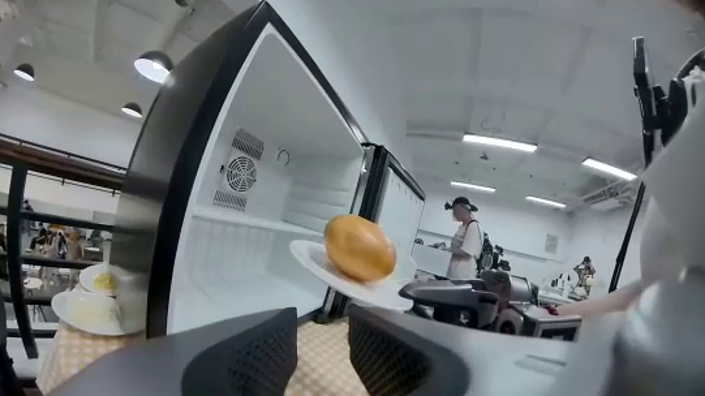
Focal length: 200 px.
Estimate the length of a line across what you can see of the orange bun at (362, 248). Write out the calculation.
Physical span ≈ 7.7 cm
Edge pixels: (326, 248), (394, 248)
Span in the image = 394 - 326 = 68 px
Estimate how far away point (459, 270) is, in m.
1.593
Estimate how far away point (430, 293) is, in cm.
18.7
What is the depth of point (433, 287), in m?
0.191
